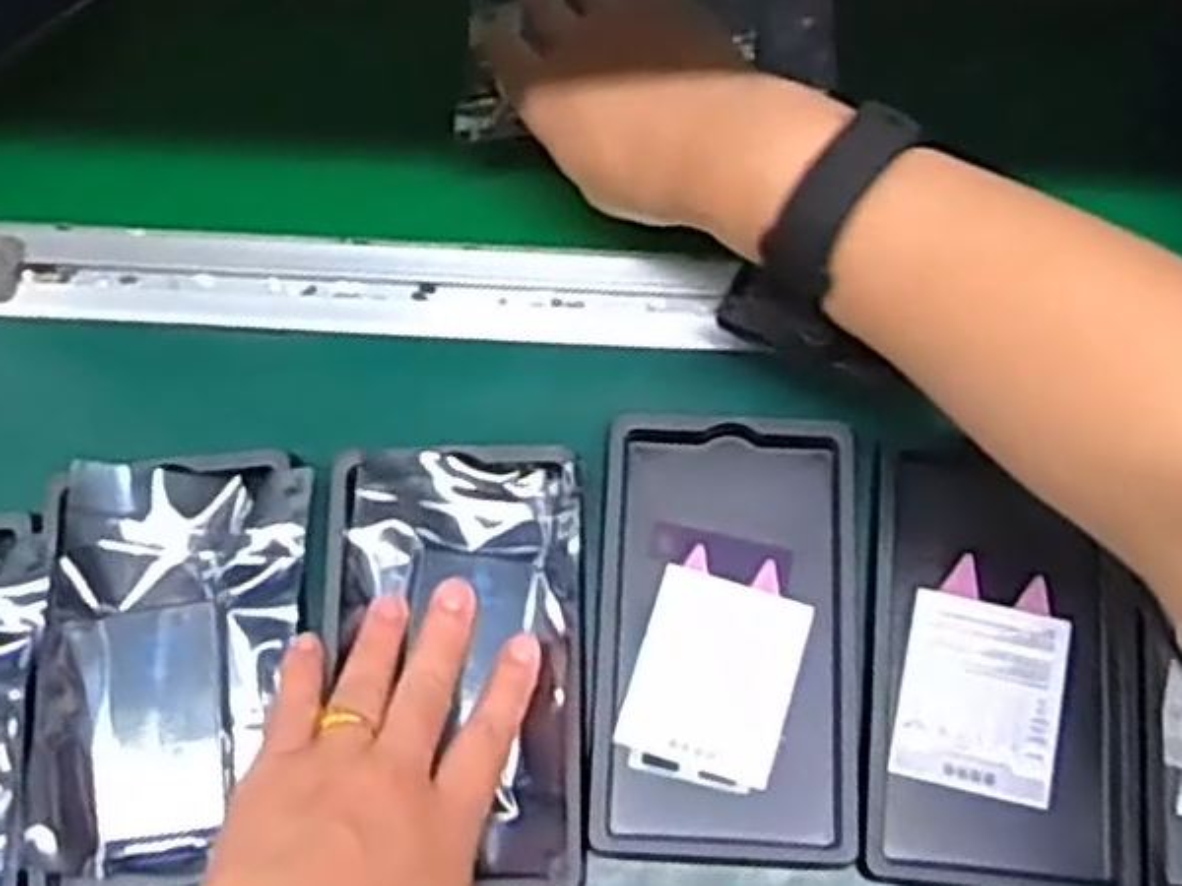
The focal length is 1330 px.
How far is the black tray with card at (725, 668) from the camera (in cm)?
48.5
